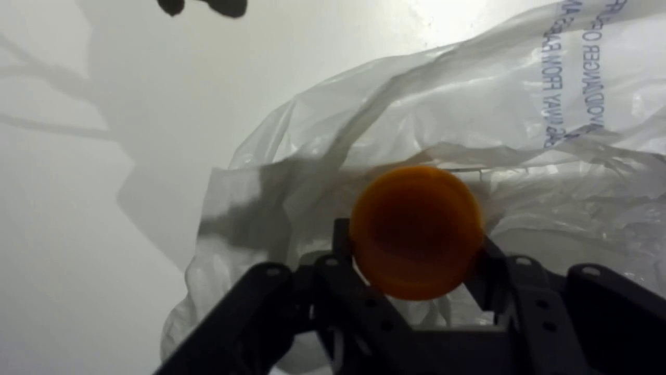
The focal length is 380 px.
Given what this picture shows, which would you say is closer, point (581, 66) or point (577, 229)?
point (581, 66)

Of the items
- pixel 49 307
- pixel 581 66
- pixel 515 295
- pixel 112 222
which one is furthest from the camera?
pixel 49 307

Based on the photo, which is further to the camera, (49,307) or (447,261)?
(49,307)

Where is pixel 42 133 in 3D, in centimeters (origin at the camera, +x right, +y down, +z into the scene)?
(-19.2, -3.7, 25.2)

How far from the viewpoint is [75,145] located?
247mm

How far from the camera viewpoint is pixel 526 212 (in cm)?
17.5

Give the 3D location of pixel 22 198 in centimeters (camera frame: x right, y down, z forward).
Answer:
(-22.1, 0.6, 27.1)

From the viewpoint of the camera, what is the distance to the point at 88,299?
0.910ft

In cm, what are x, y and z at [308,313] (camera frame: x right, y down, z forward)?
(-0.8, 3.8, 11.8)

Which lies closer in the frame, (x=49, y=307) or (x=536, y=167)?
(x=536, y=167)

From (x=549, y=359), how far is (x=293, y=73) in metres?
0.168

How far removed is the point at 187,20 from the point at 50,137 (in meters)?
0.129

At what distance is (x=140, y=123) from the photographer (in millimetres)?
230

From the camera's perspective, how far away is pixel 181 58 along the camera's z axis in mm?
213

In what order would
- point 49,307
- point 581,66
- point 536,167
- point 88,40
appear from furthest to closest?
point 49,307, point 88,40, point 536,167, point 581,66

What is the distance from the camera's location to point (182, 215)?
0.781ft

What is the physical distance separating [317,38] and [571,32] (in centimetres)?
11.3

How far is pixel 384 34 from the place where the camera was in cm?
18.3

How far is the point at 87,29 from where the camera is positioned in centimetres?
22.5

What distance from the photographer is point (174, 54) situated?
0.214 metres

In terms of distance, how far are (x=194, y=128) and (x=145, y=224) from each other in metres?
0.076

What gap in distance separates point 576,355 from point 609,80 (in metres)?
0.089

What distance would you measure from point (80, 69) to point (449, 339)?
25.5 cm
